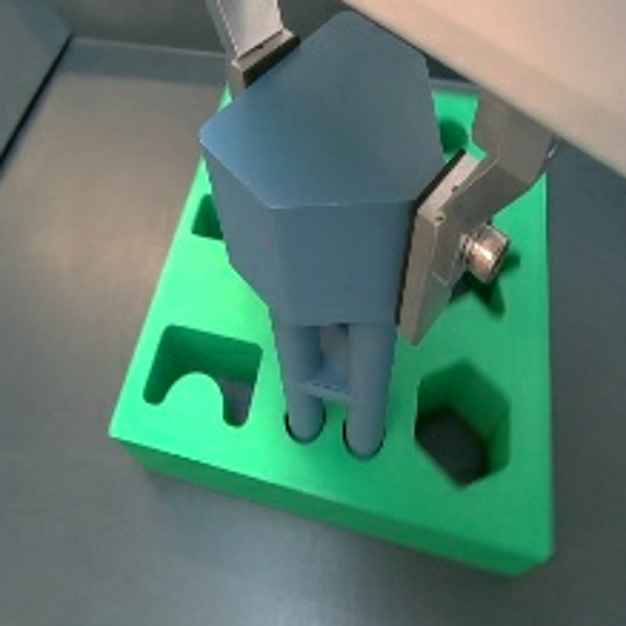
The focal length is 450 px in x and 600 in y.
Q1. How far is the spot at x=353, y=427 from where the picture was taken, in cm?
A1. 20.9 cm

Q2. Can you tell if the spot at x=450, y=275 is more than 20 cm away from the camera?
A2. nope

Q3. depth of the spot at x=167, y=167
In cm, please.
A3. 38.2 cm

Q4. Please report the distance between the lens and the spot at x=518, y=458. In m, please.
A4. 0.221 m

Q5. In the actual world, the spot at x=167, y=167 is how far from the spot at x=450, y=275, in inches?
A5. 12.4 in

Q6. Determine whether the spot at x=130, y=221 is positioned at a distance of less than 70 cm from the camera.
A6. yep

